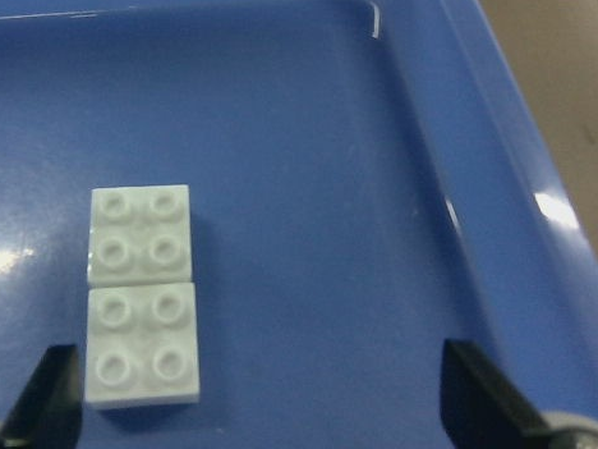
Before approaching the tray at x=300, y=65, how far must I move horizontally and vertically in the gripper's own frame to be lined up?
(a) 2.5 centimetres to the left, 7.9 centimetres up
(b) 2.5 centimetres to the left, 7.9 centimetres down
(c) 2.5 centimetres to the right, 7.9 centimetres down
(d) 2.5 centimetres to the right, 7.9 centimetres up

d

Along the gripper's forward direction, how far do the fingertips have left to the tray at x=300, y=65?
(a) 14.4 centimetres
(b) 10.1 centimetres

b

